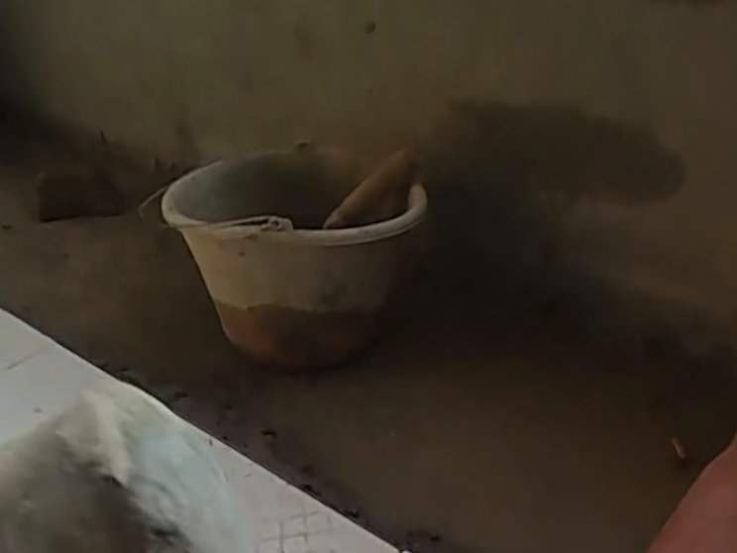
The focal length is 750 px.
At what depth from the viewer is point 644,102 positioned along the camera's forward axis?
2.469 feet

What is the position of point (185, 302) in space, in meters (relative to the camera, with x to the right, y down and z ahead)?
(-0.257, 0.037, 1.058)

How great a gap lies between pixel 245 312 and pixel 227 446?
170 millimetres

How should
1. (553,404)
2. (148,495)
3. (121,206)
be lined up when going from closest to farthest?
(148,495)
(553,404)
(121,206)

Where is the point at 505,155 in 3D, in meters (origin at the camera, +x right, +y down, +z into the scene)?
(0.163, -0.144, 0.896)

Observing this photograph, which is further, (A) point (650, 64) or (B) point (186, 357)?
(B) point (186, 357)

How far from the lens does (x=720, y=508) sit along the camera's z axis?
341 millimetres

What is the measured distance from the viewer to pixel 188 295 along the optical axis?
1061mm

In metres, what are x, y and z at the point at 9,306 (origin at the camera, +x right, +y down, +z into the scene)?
(-0.470, 0.040, 0.985)

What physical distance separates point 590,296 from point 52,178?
2.906ft

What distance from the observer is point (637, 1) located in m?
0.694

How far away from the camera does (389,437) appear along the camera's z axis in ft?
2.634

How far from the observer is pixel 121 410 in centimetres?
16.2

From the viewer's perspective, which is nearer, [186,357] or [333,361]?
[333,361]

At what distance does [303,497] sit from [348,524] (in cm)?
5.3

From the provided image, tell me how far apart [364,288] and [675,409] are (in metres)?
0.383

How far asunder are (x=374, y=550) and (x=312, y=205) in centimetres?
51.2

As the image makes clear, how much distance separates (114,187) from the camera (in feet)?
4.414

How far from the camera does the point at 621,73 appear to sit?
0.747m

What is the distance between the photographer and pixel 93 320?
104.5 cm

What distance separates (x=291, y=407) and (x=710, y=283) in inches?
19.60

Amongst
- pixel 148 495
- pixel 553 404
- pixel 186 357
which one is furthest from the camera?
pixel 186 357

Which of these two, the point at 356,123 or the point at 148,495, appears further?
the point at 356,123
